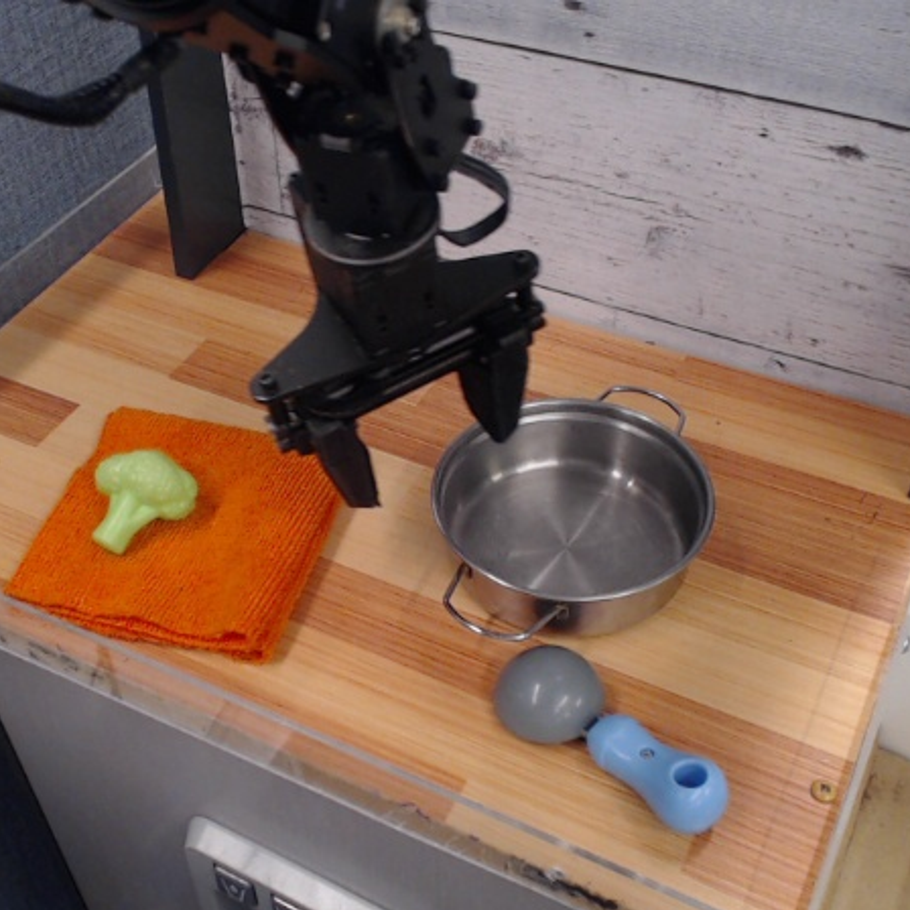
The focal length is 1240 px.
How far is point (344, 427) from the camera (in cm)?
39.4
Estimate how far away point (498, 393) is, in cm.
42.0
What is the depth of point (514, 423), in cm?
43.8
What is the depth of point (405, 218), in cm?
34.7
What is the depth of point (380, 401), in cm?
40.8
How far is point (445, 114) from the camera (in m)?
0.337
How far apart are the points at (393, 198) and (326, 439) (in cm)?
8.7
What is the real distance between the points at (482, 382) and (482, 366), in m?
0.010
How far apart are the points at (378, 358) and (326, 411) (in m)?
0.025
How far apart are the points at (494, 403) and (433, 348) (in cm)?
3.4
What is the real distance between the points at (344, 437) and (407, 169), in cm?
9.4
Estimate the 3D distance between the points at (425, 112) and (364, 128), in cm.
1.7
